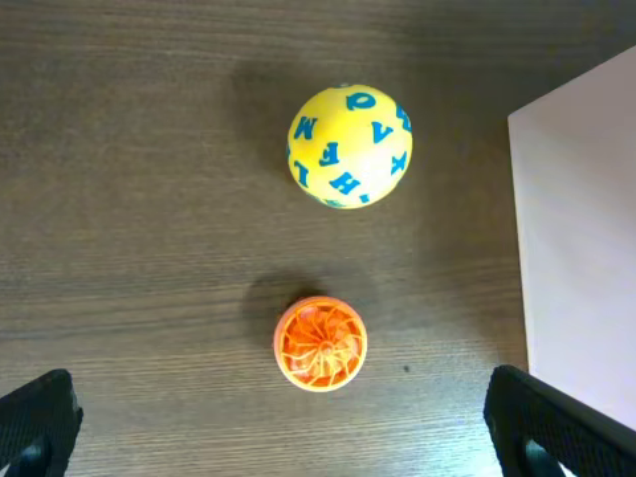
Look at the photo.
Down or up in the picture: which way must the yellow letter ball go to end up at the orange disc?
down
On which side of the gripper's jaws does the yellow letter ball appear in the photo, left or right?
right
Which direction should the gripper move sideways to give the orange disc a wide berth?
left
